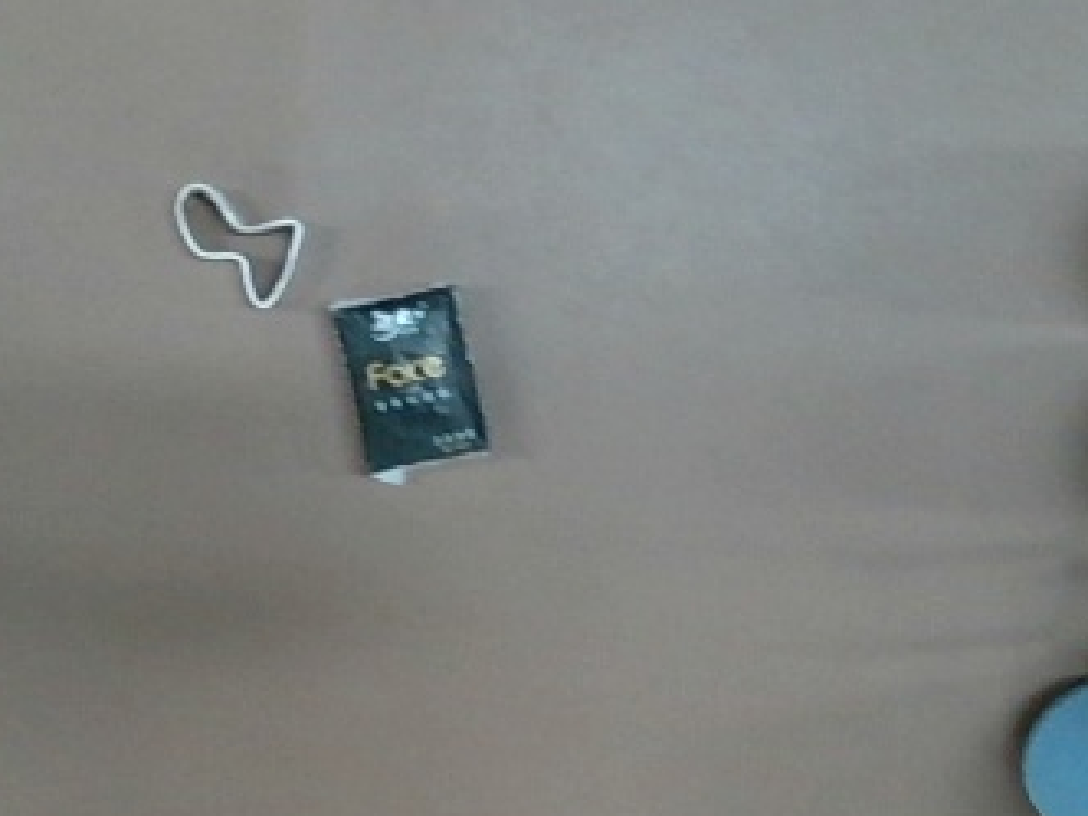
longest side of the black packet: 0.07 m.
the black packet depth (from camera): 0.53 m.
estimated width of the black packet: 0.05 m.
